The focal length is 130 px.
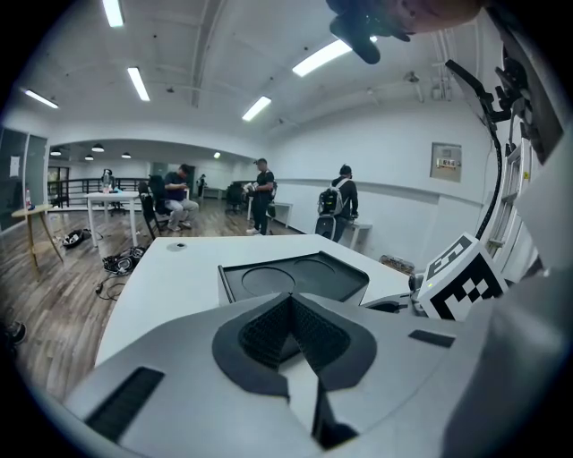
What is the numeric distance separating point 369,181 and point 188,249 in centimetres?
268.8

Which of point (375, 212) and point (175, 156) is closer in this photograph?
point (375, 212)

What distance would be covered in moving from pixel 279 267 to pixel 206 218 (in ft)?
12.46

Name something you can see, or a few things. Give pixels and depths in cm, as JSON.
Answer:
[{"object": "box", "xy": [295, 275], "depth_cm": 22.6}]

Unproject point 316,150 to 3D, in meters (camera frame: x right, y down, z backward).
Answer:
(0.697, -1.880, -3.005)

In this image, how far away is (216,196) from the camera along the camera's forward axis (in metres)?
4.91

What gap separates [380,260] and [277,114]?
4233mm

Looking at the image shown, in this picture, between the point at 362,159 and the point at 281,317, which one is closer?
the point at 281,317

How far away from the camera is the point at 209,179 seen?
14.876ft

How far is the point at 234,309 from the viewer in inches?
2.92

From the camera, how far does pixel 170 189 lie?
1914mm

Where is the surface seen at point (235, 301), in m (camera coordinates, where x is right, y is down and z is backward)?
(-0.059, 0.083, -0.136)

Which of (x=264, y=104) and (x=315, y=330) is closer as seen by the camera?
(x=315, y=330)

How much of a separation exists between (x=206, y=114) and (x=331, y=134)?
355.9 centimetres

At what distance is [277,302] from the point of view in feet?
0.29

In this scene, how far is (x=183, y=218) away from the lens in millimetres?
2311

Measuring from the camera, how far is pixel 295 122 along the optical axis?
3.25m

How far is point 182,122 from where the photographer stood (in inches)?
103.29
